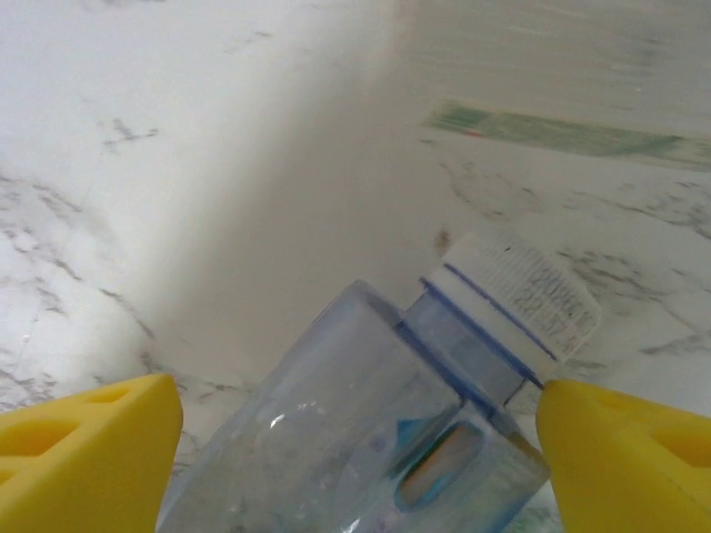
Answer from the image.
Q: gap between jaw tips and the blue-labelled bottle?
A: approx. 0.5 in
